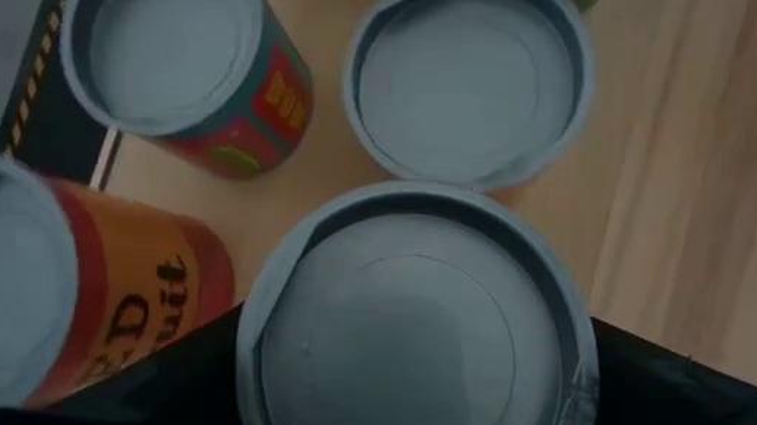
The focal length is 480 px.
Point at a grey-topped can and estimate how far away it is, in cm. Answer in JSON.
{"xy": [470, 72], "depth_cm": 12.5}
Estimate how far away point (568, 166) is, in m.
0.171
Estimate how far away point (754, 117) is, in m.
0.203
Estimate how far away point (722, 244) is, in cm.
20.1
